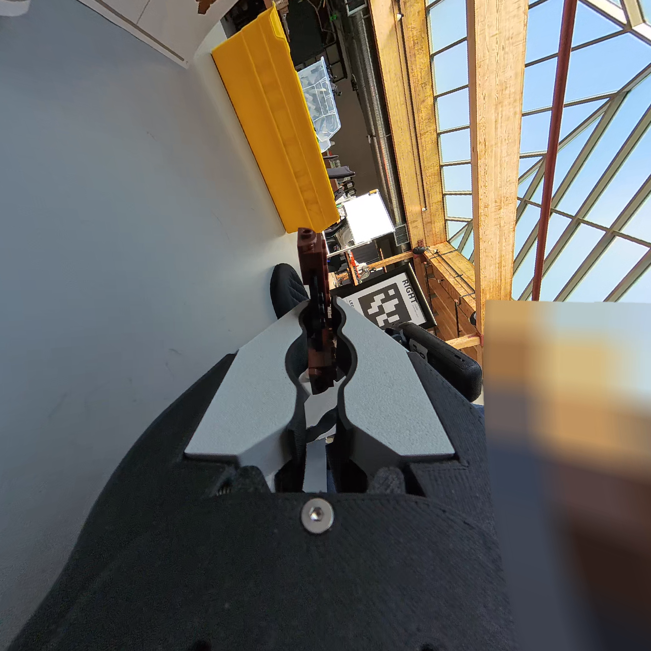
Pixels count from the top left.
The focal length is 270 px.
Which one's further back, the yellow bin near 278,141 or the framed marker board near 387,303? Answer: The framed marker board
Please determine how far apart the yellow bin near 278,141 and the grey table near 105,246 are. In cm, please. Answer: Roughly 39.4 centimetres
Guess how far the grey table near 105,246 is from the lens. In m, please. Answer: Roughly 0.129 metres
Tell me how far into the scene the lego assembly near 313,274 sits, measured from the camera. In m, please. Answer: Roughly 0.115 metres
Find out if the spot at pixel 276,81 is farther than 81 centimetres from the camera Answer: Nope
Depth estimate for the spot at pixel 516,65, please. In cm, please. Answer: Roughly 329.4 centimetres
